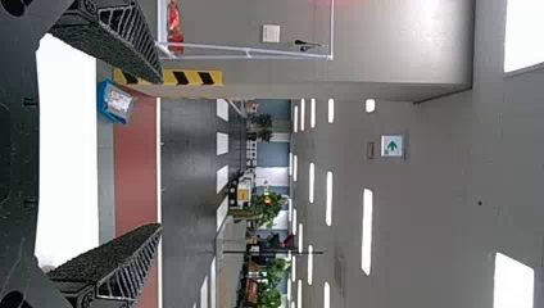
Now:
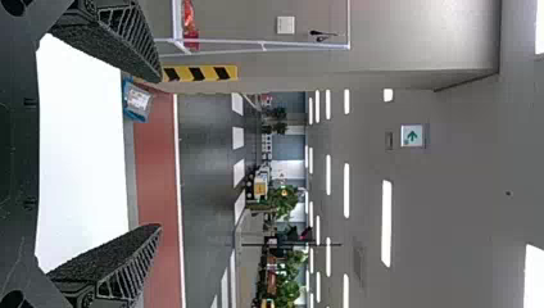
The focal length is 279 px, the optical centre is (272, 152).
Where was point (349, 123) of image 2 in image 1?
[333, 132]
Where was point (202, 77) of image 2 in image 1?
[186, 82]
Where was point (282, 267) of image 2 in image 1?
[264, 275]
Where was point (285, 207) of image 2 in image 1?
[268, 214]
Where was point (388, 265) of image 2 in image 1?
[367, 272]
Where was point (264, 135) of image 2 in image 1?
[249, 141]
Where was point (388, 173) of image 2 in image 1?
[369, 182]
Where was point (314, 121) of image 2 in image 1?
[299, 129]
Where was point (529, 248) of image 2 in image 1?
[498, 256]
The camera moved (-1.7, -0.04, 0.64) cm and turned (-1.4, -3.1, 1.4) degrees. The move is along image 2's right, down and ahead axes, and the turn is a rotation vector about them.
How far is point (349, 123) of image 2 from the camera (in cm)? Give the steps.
Match in image 1: (333, 132)
Lens distortion: small
Without the rotation = (333, 132) rotated by (1.4, 3.1, -1.4) degrees = (349, 123)
Parallax in x = 349 − 349 = 0 px, too small to triangulate
Depth ≈ 622.6 cm
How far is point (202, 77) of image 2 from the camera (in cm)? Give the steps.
Match in image 1: (186, 82)
Lens distortion: small
Without the rotation = (186, 82) rotated by (1.4, 3.1, -1.4) degrees = (200, 78)
Parallax in x = 200 − 202 = -2 px, too small to triangulate
Depth ≈ 209.0 cm
